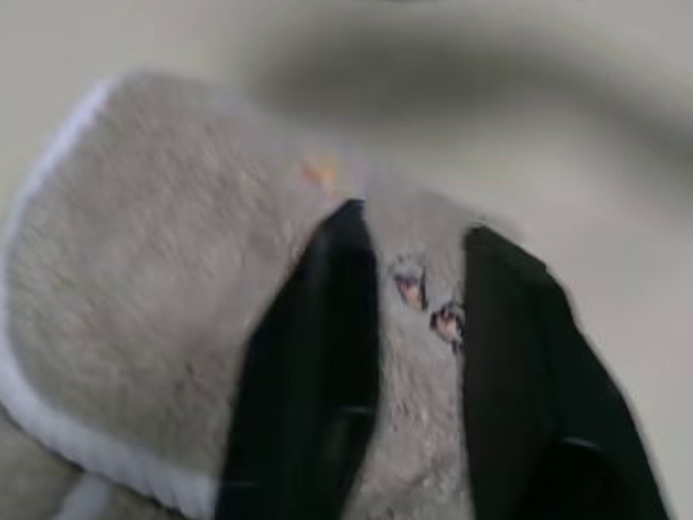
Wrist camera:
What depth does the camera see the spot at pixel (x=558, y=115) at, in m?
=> I'd estimate 0.332 meters.
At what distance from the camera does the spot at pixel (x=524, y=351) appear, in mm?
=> About 94 millimeters from the camera.
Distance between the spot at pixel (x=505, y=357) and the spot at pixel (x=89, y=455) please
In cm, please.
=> Around 12.4 centimeters, point to point.
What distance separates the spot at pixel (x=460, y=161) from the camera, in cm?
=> I'd say 29.6 centimeters.
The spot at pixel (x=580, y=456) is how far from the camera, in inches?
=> About 3.2 inches.
